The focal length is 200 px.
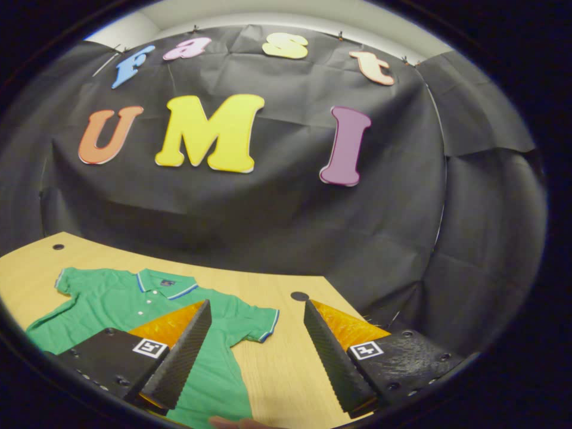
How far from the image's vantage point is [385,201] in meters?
0.60

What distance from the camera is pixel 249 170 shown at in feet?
1.80

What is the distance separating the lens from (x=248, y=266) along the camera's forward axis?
25.09 inches

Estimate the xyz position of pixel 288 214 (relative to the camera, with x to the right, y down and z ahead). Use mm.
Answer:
(9, -1, 604)

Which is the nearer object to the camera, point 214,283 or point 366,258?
point 214,283

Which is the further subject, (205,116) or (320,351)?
(205,116)

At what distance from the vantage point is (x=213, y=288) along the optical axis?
0.46m

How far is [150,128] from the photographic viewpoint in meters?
0.48

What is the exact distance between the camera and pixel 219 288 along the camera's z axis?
465 millimetres

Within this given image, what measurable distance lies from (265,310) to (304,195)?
38.9 centimetres

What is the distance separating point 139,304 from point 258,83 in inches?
32.22

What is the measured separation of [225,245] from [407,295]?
0.76m

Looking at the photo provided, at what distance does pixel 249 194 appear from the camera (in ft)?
1.86

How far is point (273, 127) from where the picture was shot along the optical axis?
534 mm

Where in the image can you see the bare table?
(288, 364)

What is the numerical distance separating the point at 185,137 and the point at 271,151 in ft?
0.95

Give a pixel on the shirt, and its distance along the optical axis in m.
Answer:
(127, 303), 0.259 m

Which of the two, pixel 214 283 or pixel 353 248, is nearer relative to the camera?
pixel 214 283

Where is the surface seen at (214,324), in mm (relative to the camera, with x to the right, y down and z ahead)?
(-140, 258, 310)
